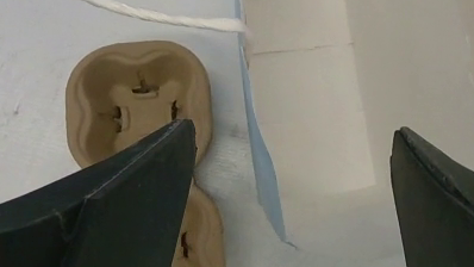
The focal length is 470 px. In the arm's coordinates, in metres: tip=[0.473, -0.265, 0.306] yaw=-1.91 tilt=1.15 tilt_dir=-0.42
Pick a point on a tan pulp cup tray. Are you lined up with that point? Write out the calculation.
Tan pulp cup tray: pixel (131, 87)
Going straight down, the gripper lands at: (250, 179)
Gap right in the image ≈ -0.105 m
Gap up in the image ≈ 0.072 m
Image right, in the arm's axes = (cos(yaw), sin(yaw)) = (cos(-1.91), sin(-1.91)) = (-0.333, -0.943)
Image up, in the arm's axes = (-sin(yaw), cos(yaw)) = (0.943, -0.333)
Move = gap right × image right + gap up × image up = -0.105 × (-0.333, -0.943) + 0.072 × (0.943, -0.333) = (0.103, 0.075) m
Target = tip + move = (0.473, -0.265) + (0.103, 0.075) = (0.576, -0.190) m
Length of the move = √(0.103² + 0.075²) = 0.127 m
Lined up (within 0.02 m)? 0.127 ≥ 0.02, so no
